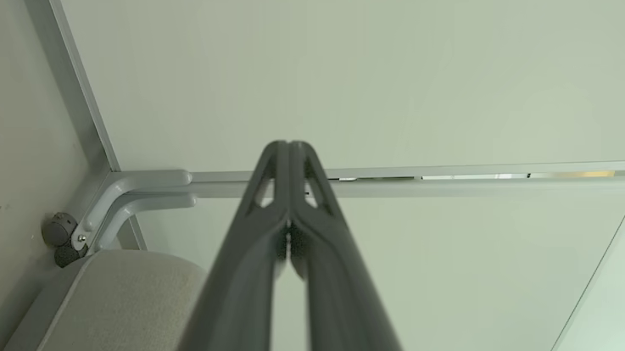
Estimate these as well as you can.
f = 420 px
Estimate the camera's range to point column 269, row 5. A rough figure will do.
=> Around 674mm.
Give me the direct distance from point column 92, row 136 to point column 381, row 94. A rough figure will do.
=> Around 643mm.
Point column 381, row 94 further away than point column 516, row 203?
=> No.
Distance of point column 577, row 208 from the lens? A rough figure will do.
=> Around 985mm.
What is the distance between the camera and point column 92, row 136? A rough figure will do.
=> Around 901mm.
Given point column 451, row 265 and point column 298, row 96, return the one farther from the camera.
=> Point column 451, row 265.
